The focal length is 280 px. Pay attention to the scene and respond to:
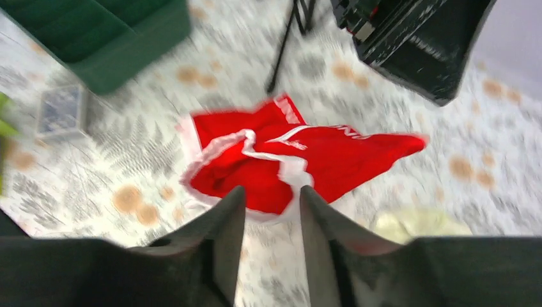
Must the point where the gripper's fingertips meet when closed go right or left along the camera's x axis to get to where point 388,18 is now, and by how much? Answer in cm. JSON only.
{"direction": "right", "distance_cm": 5.9}

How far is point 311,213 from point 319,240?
1.9 cm

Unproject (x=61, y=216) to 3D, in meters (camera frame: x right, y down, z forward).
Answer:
(-0.301, 0.085, 0.388)

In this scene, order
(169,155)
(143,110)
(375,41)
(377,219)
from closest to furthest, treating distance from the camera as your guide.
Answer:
1. (375,41)
2. (377,219)
3. (169,155)
4. (143,110)

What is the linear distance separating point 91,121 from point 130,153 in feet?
0.31

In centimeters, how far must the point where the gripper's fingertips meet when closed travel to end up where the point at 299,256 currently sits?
26.4

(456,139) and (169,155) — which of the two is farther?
(456,139)

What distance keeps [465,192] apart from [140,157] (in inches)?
20.18

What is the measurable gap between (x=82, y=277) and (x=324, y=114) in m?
0.47

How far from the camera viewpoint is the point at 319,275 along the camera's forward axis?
0.09 meters

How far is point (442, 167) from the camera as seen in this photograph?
44.6 centimetres

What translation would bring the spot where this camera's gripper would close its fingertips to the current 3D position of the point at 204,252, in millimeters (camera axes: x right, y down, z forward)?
(-16, 5, -81)

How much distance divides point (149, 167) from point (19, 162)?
0.20m

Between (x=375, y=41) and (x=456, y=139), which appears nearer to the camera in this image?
(x=375, y=41)

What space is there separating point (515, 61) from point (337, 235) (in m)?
0.65

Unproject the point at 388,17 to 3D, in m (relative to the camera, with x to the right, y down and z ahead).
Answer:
(0.058, -0.070, 0.138)

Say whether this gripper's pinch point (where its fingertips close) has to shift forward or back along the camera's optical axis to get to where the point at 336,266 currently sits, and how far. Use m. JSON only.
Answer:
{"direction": "back", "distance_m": 0.087}

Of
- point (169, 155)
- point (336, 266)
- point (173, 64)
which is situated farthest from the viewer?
point (173, 64)

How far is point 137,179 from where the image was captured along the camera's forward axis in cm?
41.5

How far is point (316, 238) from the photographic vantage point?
0.308 ft

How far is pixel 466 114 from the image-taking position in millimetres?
492

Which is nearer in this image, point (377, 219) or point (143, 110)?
point (377, 219)

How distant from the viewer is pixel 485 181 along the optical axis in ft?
1.44

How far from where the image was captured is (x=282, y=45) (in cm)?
43.5

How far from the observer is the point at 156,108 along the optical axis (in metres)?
0.47

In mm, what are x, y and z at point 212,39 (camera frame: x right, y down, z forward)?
(-119, -229, 537)

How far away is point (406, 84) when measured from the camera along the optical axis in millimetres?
173
